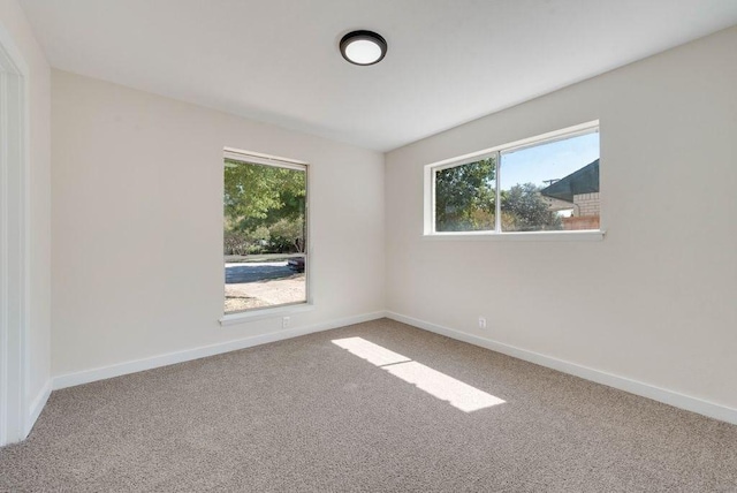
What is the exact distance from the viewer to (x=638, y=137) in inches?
94.0

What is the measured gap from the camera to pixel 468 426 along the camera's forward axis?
78.9 inches

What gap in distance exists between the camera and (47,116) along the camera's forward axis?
237cm

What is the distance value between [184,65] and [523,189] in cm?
317

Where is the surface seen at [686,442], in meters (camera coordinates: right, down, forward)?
(1.83, 1.13, 1.84)

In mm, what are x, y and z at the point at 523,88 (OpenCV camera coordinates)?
(1341, -1371, 2770)

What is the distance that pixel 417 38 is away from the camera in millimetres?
2115

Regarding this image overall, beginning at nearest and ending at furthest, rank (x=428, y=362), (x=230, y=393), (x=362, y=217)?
(x=230, y=393)
(x=428, y=362)
(x=362, y=217)

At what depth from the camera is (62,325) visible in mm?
2494

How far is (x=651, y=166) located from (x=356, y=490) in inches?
112

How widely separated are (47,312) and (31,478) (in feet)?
4.19

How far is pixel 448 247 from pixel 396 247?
0.93 m

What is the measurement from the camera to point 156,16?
1916mm

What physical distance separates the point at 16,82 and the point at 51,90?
0.78 meters

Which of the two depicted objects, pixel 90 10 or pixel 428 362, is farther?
pixel 428 362

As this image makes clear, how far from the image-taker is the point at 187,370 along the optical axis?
112 inches

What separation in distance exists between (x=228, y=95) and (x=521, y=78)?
2.53 metres

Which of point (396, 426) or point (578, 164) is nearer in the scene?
point (396, 426)

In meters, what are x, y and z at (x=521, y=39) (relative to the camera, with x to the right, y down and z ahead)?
(1.01, -1.37, 2.11)

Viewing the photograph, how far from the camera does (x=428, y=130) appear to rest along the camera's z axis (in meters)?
3.83

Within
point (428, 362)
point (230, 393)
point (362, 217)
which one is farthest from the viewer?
point (362, 217)

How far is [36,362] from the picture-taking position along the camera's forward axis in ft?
7.01

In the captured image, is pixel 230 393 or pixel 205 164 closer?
pixel 230 393
